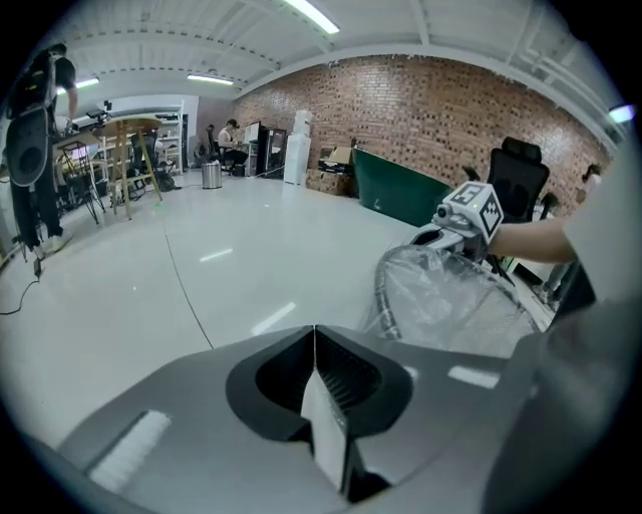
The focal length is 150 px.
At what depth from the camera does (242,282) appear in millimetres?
433

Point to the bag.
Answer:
[451,296]

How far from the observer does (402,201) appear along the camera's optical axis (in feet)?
4.70

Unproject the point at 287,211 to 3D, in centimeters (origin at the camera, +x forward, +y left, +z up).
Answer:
(109.2, 21.9, 33.3)

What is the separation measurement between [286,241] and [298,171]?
225.1cm

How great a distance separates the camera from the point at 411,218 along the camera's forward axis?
1.47 meters

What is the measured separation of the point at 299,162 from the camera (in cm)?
235.4

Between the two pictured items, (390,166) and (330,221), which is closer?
(330,221)

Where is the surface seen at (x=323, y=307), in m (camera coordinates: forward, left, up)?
(0.407, -0.019, -0.144)

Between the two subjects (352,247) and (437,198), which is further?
(437,198)

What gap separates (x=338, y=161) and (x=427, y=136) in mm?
1286

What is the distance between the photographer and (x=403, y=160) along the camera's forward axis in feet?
5.66

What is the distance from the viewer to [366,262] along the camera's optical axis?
0.65m

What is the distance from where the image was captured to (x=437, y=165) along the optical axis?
148.9 centimetres

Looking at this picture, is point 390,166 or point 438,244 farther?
point 390,166

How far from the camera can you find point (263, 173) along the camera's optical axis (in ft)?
9.39

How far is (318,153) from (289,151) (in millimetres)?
524

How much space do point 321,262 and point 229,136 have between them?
3702 millimetres
